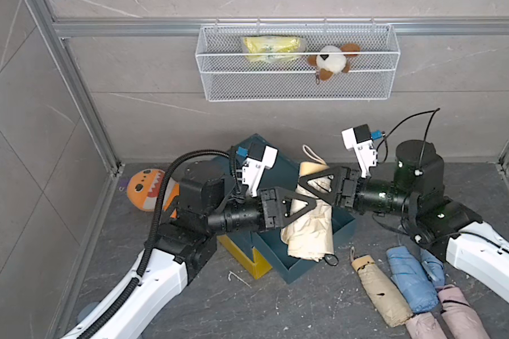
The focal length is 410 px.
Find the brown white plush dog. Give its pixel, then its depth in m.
(331, 59), 0.871 m
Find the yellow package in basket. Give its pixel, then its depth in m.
(257, 47), 0.854 m
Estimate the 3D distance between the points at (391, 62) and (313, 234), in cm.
45.8
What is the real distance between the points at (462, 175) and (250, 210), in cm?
79.9
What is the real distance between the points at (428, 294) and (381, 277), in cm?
10.8
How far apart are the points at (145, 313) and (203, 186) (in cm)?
17.9
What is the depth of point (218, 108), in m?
1.123
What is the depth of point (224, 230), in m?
0.641
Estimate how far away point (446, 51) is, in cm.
100.0
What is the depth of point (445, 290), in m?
0.956
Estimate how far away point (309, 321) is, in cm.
91.9
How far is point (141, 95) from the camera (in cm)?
109.5
